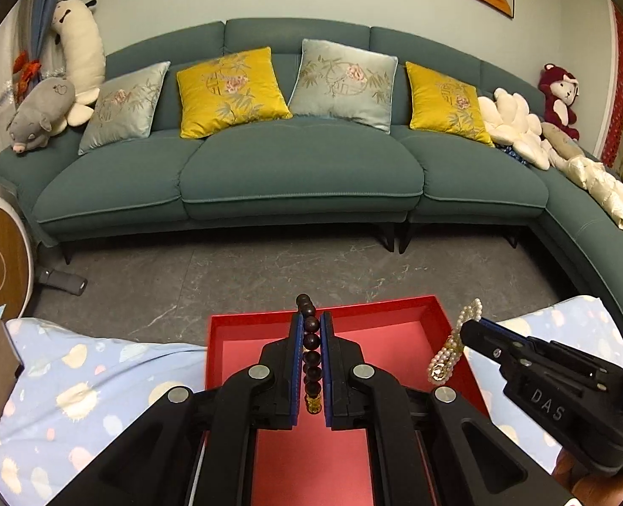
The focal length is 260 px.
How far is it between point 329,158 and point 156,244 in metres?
0.78

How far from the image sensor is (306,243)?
3.258 ft

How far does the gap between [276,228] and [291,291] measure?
333mm

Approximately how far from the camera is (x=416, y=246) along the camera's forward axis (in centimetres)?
101.0

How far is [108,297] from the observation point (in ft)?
2.42

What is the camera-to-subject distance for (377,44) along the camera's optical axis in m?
0.96

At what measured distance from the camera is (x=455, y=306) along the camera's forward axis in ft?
2.58

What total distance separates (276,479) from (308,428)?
60 mm

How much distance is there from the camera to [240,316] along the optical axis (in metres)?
0.24

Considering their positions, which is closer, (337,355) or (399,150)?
(337,355)

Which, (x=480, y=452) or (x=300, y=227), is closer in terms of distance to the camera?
(x=480, y=452)

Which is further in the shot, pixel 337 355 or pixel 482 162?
pixel 482 162

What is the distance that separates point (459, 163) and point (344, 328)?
764 millimetres

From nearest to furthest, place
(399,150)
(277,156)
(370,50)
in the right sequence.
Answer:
(277,156) < (399,150) < (370,50)

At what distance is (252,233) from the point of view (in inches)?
40.39

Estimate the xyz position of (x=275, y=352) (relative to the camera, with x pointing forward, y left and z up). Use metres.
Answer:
(0.093, 0.014, -0.037)

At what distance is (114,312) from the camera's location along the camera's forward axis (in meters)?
0.70

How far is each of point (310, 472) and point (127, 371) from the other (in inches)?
8.62

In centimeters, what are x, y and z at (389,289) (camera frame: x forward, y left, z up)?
(83.8, -25.8, -12.2)

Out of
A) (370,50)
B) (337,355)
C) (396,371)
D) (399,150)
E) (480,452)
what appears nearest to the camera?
(480,452)

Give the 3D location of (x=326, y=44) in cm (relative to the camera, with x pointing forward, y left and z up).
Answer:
(85.7, -6.2, 89.1)

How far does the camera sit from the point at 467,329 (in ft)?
0.47

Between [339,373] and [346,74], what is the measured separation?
107.8cm
